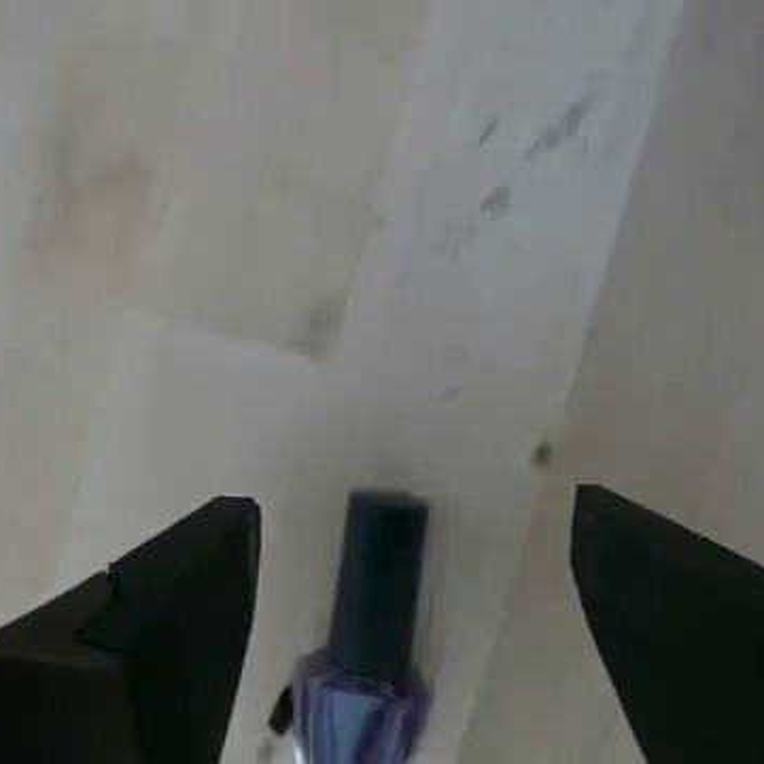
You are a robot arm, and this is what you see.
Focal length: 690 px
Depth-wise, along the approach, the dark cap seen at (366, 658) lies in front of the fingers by 0.7 cm.
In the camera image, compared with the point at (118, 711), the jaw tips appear higher.
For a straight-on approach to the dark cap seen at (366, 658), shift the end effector 0.7 cm to the left and 3.6 cm down.
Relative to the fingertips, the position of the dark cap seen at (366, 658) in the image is lower.
